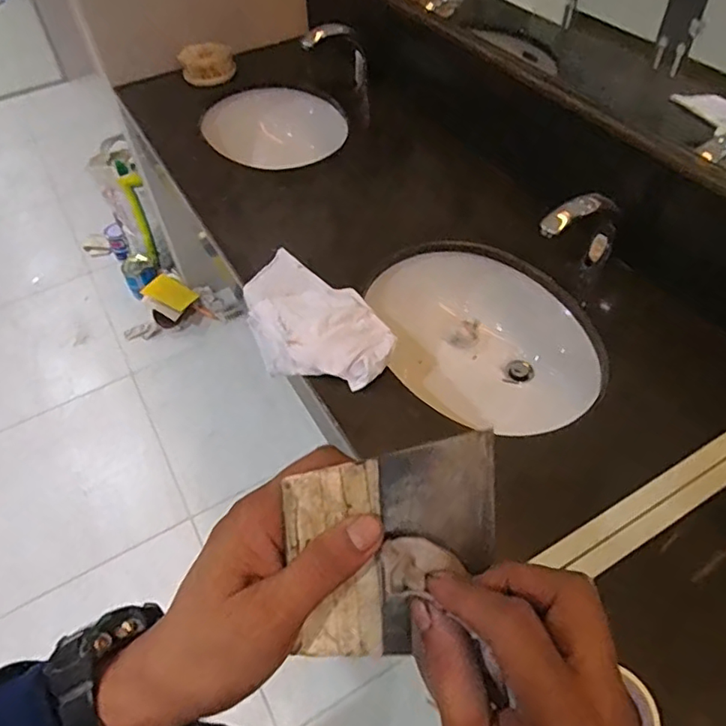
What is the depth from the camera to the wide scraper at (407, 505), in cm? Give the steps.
Edges: (391, 452), (391, 655)
Physical span parallel to the image plane ≈ 9.4 cm
Apparent span = 655 − 452 = 203 px
Focal length ≈ 580 px
Distance from the camera = focal length × physical span ÷ apparent span = 580 × 9.4 ÷ 203 = 26.9 cm
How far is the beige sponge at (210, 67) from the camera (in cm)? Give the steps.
Edges: (178, 62), (235, 62)
Physical span parallel to the image plane ≈ 15.7 cm
Apparent span = 235 − 178 = 57 px
Distance from the camera = focal length × physical span ÷ apparent span = 580 × 15.7 ÷ 57 = 159.8 cm
